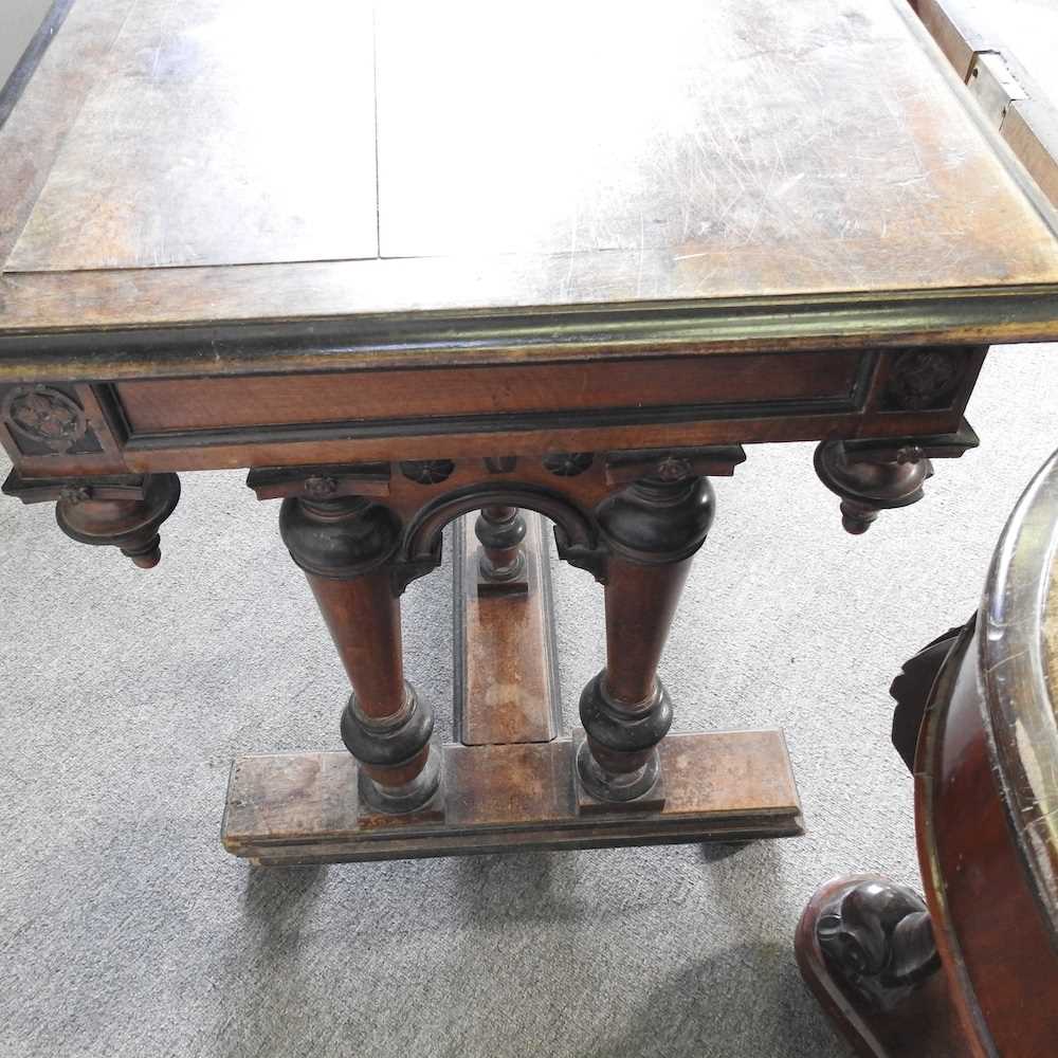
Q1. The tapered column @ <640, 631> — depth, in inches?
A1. approximately 62.5 inches

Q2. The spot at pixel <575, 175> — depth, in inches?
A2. approximately 50.8 inches

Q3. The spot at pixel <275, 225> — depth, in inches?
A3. approximately 49.4 inches

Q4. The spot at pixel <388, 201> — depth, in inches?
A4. approximately 50.1 inches

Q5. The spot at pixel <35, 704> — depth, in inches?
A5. approximately 80.7 inches

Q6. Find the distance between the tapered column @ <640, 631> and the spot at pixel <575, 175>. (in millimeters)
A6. approximately 501 millimeters

